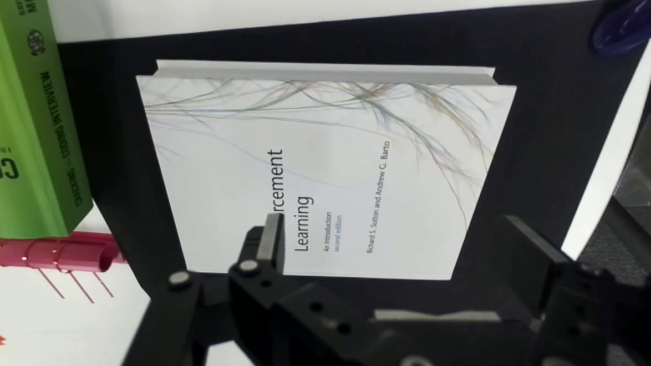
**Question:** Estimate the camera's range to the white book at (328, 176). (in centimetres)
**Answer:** About 27.9 cm.

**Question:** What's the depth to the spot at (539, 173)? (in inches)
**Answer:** About 12.7 in.

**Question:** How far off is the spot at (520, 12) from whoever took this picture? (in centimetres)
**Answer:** About 24.9 cm.

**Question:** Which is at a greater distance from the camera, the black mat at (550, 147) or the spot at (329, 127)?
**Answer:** The black mat at (550, 147).

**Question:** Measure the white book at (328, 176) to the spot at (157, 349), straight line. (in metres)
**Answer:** About 0.206 m.

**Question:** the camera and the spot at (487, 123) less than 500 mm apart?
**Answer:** Yes.

